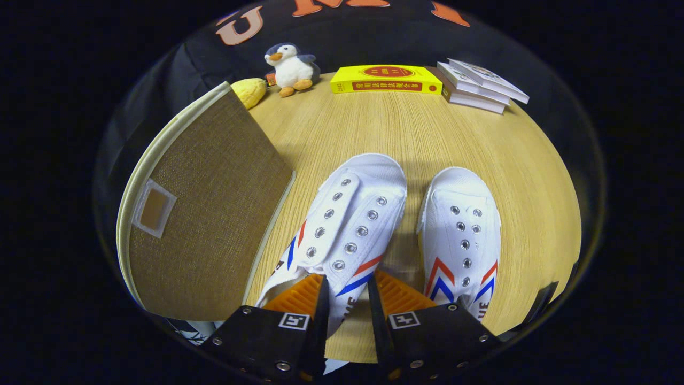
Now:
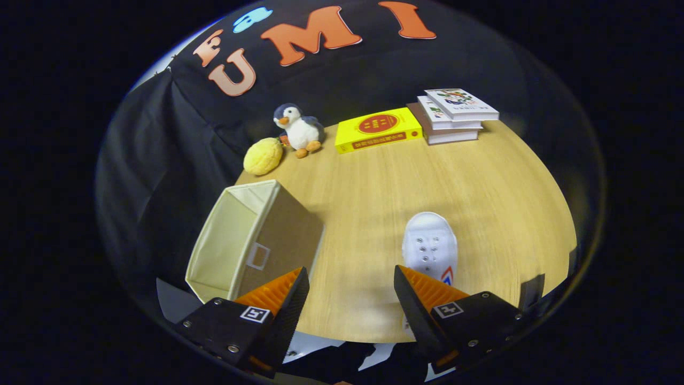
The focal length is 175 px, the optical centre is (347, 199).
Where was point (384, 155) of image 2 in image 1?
[392, 100]
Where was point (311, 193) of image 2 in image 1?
[286, 130]
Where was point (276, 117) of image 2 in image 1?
[267, 54]
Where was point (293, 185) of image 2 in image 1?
[266, 122]
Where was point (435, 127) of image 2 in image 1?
[459, 87]
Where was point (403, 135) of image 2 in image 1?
[418, 85]
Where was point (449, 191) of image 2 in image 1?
[478, 154]
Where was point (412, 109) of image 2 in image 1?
[430, 70]
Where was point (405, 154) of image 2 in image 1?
[420, 104]
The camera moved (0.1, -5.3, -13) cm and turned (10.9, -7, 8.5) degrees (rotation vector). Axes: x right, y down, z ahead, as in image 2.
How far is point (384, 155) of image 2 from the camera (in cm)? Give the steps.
Match in image 1: (392, 100)
Lens distortion: too large to triangulate
Depth ≈ 46.5 cm
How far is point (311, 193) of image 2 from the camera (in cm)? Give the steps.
Match in image 1: (286, 130)
Lens distortion: too large to triangulate
Depth ≈ 46.8 cm
